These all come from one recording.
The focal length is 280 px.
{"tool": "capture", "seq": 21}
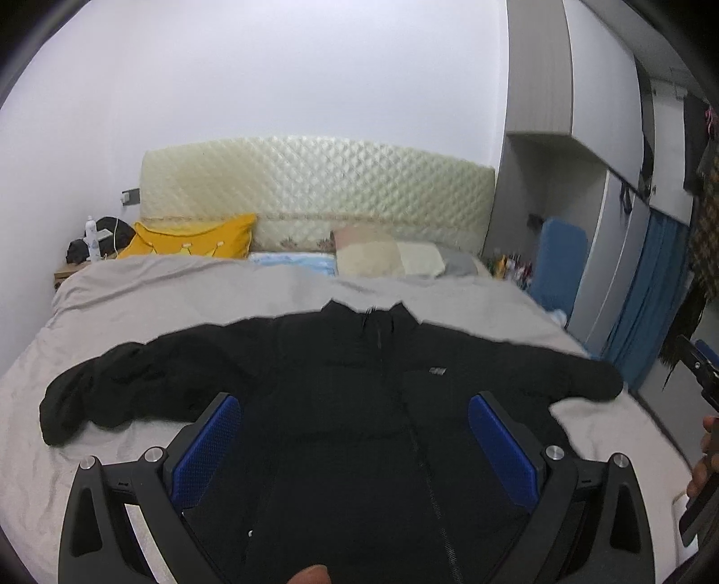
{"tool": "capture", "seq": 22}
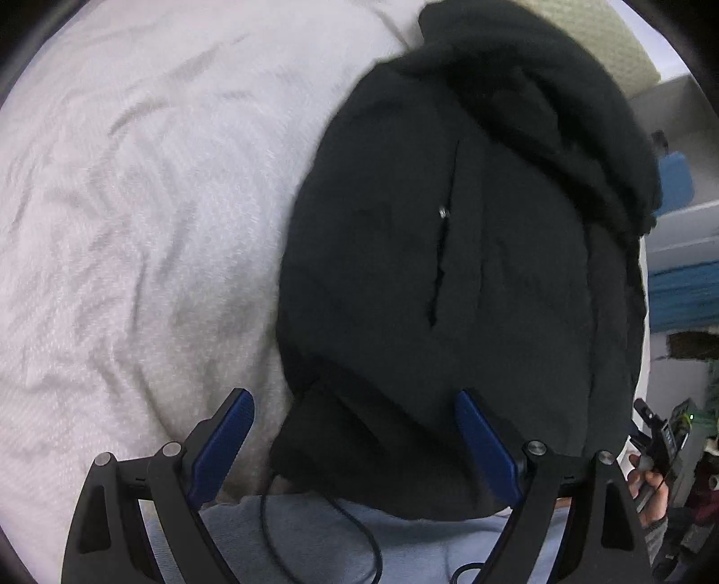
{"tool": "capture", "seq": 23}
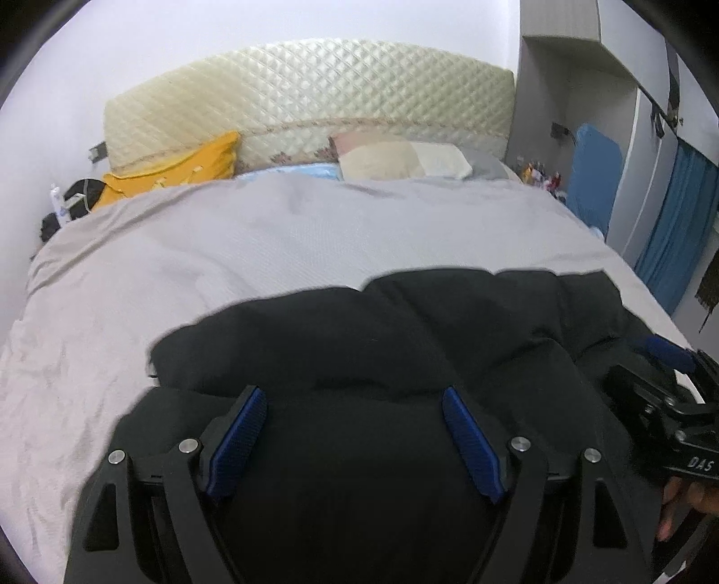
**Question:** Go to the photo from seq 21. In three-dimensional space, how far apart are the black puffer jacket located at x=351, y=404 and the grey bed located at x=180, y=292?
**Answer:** Approx. 61.3 cm

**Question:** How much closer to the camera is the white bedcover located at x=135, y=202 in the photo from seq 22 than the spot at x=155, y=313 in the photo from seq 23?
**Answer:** 16.0 cm

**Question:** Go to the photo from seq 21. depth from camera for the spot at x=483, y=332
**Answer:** Approx. 68.9 cm

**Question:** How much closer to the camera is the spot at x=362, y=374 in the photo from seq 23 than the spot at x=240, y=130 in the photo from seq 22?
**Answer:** 6.4 cm

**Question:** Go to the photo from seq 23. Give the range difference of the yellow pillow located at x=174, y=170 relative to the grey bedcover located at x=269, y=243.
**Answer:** Approx. 25.5 cm

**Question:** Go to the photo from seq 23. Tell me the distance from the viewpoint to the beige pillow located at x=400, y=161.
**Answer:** Approx. 70.8 cm

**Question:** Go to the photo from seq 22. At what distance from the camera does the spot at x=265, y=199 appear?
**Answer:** Approx. 18.1 cm

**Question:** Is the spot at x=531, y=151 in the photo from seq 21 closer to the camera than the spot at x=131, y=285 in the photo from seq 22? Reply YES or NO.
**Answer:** NO

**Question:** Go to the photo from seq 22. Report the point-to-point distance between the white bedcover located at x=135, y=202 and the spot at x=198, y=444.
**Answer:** Approx. 19.2 cm

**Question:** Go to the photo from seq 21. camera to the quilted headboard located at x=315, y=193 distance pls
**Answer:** Approx. 109.5 cm

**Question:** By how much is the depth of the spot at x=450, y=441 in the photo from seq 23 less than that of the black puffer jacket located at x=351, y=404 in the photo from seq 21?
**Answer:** 29.8 cm

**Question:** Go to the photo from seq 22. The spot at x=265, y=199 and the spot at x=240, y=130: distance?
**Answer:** Approx. 7.6 cm

